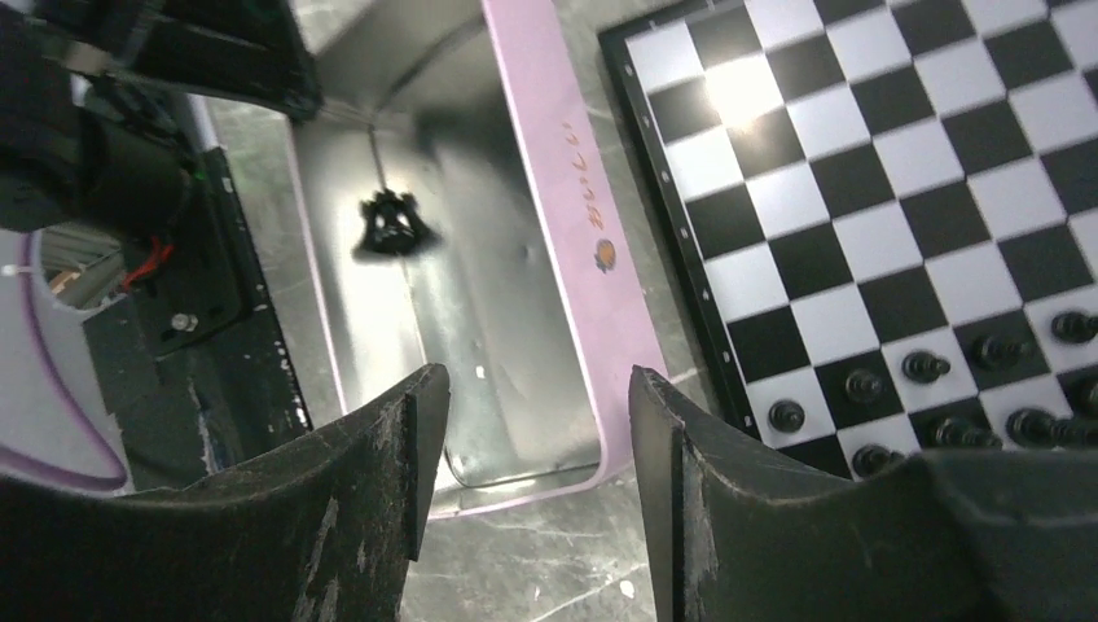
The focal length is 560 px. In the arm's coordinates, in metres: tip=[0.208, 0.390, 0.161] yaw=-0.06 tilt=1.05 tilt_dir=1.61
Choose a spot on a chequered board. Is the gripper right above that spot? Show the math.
Chequered board: at (866, 130)
Going straight down, the gripper lands at: (598, 390)
Error right in the image ≈ 0.135 m
Error up in the image ≈ 0.124 m
Image right, in the arm's axes = (cos(yaw), sin(yaw)) = (cos(-0.06), sin(-0.06)) = (0.998, -0.060)
Image up, in the arm's axes = (-sin(yaw), cos(yaw)) = (0.060, 0.998)
Move = error right · image right + error up · image up = 0.135 · (0.998, -0.060) + 0.124 · (0.060, 0.998) = (0.142, 0.116) m
Goal = tip + move = (0.208, 0.390) + (0.142, 0.116) = (0.350, 0.506) m
Distance to move = √(0.142² + 0.116²) = 0.183 m
Lined up (within 0.02 m)? 0.183 ≥ 0.02, so no
